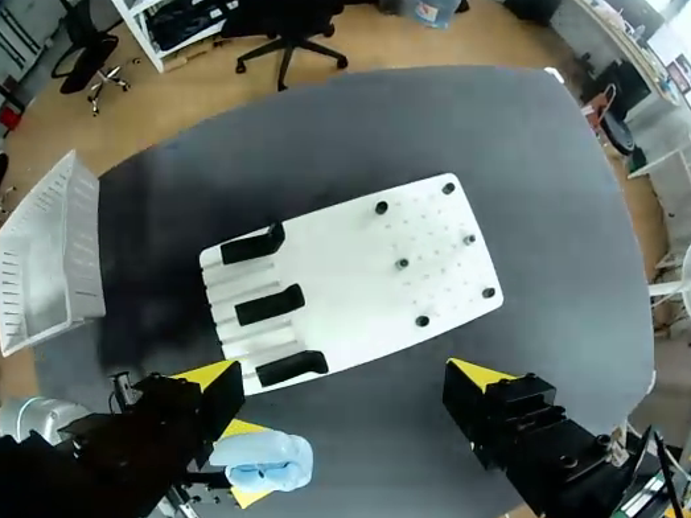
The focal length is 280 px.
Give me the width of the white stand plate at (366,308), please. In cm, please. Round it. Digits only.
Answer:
16
